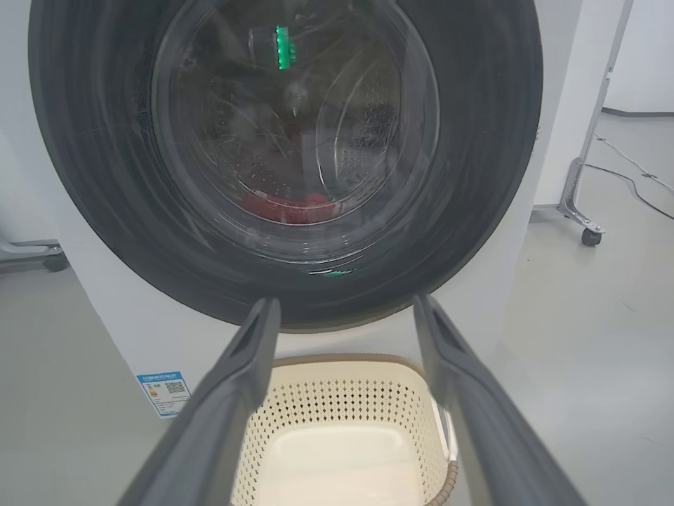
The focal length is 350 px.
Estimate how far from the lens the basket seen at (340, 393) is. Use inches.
about 19.9 in
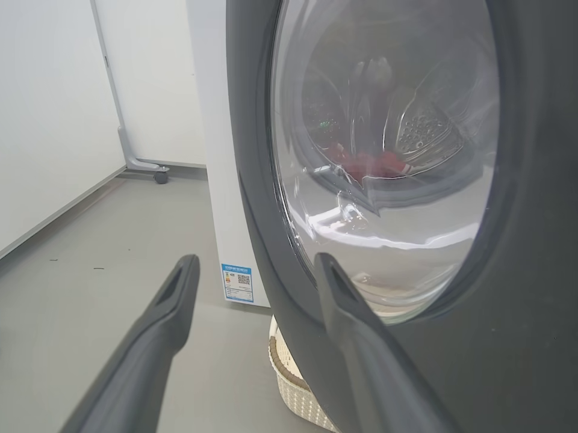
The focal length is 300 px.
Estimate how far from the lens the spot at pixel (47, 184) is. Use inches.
about 29.2 in
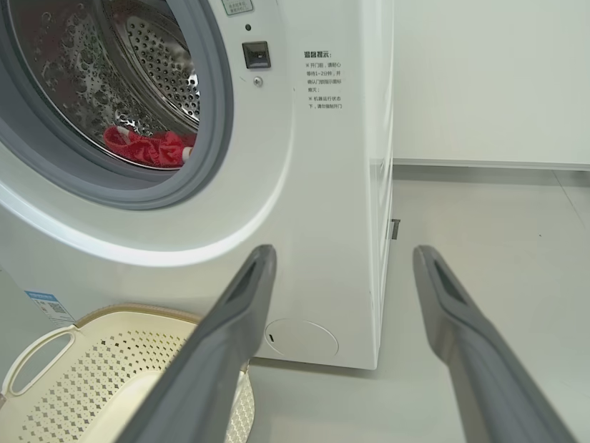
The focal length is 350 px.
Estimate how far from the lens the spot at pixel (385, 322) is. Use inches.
about 22.6 in
